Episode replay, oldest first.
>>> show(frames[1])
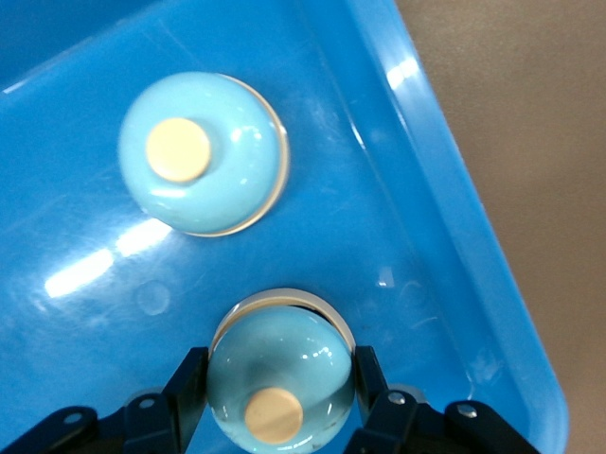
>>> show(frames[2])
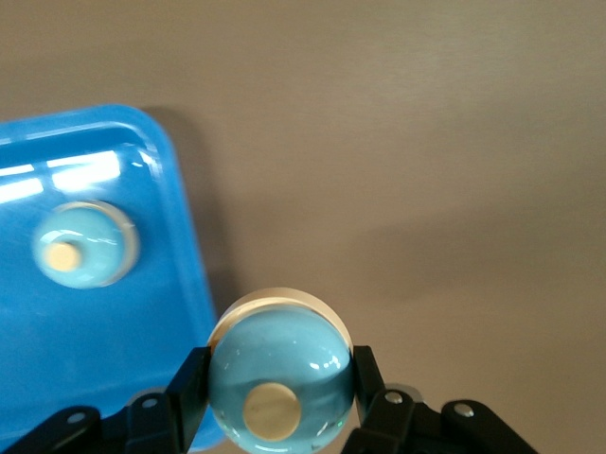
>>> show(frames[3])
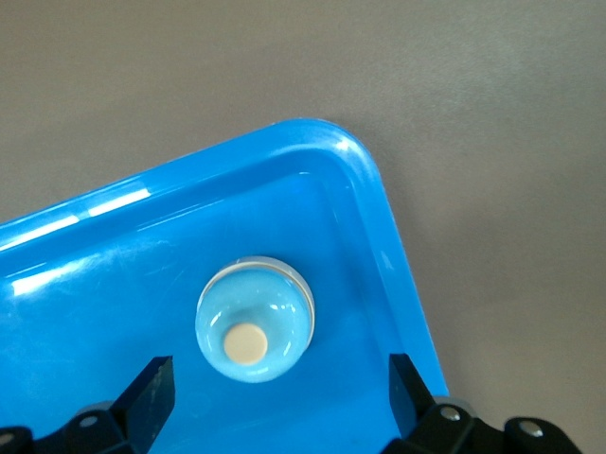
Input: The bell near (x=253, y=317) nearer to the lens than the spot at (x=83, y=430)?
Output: No.
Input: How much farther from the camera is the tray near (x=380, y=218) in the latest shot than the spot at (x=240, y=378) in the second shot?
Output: 4.2cm.
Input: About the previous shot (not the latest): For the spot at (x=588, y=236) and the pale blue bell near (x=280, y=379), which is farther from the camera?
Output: The spot at (x=588, y=236).
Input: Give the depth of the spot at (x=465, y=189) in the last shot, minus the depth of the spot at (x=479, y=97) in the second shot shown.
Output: -7.0cm.
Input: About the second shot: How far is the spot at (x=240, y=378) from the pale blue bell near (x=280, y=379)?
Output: 1.4cm.
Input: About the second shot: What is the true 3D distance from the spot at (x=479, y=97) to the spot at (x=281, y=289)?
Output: 21.7cm.
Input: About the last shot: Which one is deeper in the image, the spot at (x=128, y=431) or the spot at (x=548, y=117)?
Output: The spot at (x=548, y=117).
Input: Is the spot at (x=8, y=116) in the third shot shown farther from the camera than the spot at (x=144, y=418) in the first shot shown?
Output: Yes.
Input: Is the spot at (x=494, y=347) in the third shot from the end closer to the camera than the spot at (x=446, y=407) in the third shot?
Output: No.
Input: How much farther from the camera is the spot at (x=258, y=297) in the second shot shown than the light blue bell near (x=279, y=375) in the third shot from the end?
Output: 2.7cm.
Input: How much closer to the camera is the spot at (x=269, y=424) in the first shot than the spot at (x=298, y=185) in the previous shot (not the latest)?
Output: 15.7cm.
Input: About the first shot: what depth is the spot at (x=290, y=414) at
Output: 12.0cm.
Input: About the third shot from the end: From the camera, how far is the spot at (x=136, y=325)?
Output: 16.5cm.
